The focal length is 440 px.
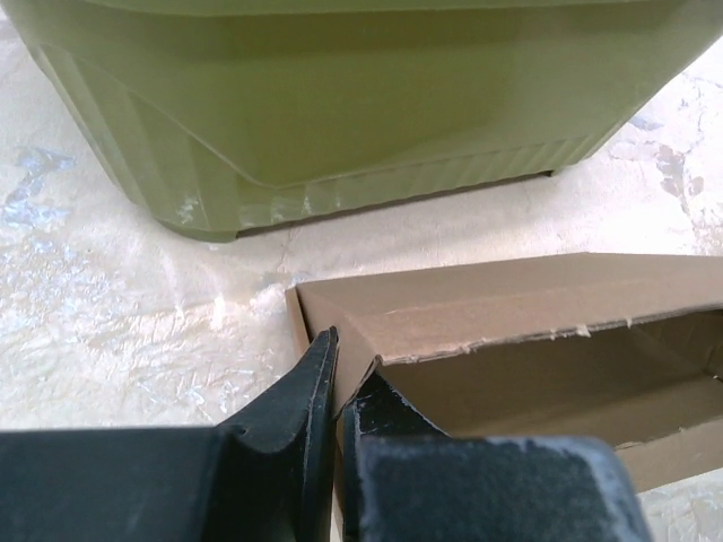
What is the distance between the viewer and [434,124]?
205 mm

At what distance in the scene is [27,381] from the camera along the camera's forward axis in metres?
0.21

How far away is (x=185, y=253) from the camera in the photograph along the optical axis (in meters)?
0.25

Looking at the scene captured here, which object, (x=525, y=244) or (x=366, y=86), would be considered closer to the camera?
(x=366, y=86)

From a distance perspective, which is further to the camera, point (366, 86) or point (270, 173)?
point (270, 173)

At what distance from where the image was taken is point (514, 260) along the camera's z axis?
0.925ft

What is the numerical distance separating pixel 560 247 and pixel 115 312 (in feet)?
0.92

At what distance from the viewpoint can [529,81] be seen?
197 millimetres

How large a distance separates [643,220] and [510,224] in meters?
0.12

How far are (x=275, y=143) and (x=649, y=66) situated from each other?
0.19 meters

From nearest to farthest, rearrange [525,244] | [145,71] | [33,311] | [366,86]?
[145,71]
[366,86]
[33,311]
[525,244]

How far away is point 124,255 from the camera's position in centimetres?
24.3

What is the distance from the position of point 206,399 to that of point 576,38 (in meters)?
0.23

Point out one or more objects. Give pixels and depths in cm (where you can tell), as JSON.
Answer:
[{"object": "box", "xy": [340, 102], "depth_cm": 16.8}, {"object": "top panel", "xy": [508, 305]}]

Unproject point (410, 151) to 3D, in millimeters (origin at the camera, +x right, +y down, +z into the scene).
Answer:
(21, -61, 220)

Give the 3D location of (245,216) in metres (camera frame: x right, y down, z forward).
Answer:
(-0.063, -0.030, 0.226)

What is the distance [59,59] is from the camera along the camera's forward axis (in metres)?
0.14

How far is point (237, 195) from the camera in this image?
0.20 m
